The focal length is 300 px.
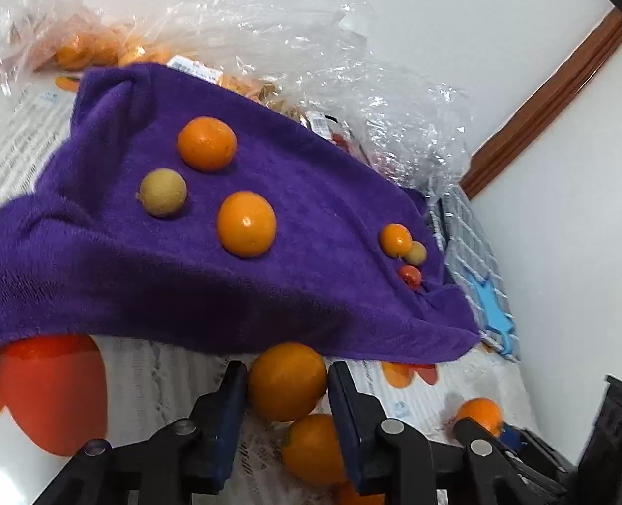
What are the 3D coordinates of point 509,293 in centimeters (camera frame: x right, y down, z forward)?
(45.7, 7.6, 58.1)

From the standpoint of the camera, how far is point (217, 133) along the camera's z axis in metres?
0.178

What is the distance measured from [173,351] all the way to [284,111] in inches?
11.24

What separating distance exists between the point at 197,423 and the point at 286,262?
12.3 cm

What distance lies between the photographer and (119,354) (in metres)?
0.093

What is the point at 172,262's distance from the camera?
0.304ft

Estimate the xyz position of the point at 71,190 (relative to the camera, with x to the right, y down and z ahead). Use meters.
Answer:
(-0.090, -0.027, 0.087)

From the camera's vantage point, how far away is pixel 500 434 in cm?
18.0

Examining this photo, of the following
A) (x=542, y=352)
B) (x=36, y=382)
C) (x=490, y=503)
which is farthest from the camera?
(x=542, y=352)

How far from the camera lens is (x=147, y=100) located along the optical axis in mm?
175

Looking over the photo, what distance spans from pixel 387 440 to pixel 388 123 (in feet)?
1.344

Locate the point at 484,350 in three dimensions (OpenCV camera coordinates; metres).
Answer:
(0.234, 0.121, 0.340)

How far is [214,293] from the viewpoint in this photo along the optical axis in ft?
0.337

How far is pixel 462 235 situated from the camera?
454mm

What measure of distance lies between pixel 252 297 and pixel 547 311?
2.209 ft

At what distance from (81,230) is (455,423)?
251 mm

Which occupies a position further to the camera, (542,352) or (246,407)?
(542,352)

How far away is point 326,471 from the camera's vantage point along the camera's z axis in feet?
0.298

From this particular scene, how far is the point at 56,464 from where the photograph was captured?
5.1cm

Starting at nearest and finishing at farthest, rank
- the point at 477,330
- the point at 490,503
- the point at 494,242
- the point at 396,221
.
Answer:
the point at 490,503 < the point at 477,330 < the point at 396,221 < the point at 494,242

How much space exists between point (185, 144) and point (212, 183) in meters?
0.033

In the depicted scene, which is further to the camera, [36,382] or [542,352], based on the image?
[542,352]

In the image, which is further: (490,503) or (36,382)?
(36,382)
